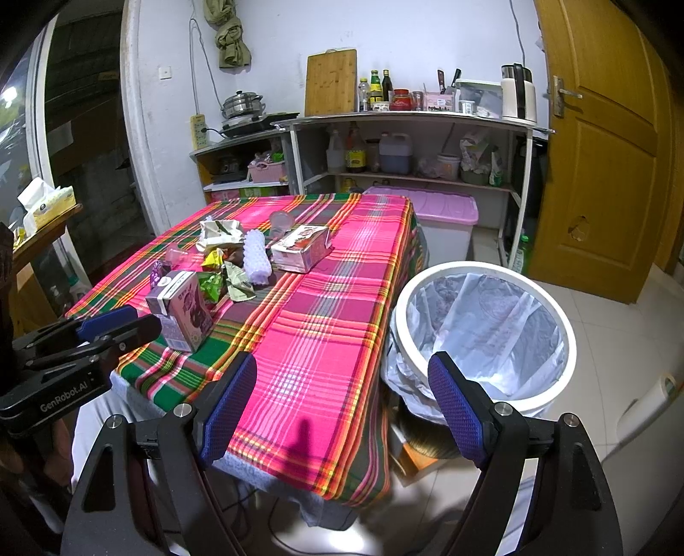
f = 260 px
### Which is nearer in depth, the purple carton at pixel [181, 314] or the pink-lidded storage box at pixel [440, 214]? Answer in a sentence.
Checking the purple carton at pixel [181, 314] against the pink-lidded storage box at pixel [440, 214], the one with less depth is the purple carton.

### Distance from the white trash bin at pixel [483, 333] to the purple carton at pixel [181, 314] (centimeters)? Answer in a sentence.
The 3D distance between the purple carton at pixel [181, 314] and the white trash bin at pixel [483, 333] comes to 41.9cm.

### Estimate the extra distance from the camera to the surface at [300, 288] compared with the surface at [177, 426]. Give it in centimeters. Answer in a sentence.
The surface at [300, 288] sits deeper in the scene than the surface at [177, 426], by 24.9cm.

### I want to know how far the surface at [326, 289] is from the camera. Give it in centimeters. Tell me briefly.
Measured from the camera, the surface at [326, 289] is 30.7cm away.

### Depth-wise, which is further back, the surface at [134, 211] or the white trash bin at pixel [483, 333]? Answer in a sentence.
Comparing how far the surface at [134, 211] and the white trash bin at pixel [483, 333] are from the camera, the farther is the surface at [134, 211].

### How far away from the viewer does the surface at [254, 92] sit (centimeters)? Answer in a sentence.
From where the picture was taken, the surface at [254, 92] is about 136.6cm away.

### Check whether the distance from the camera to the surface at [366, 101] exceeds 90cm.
yes

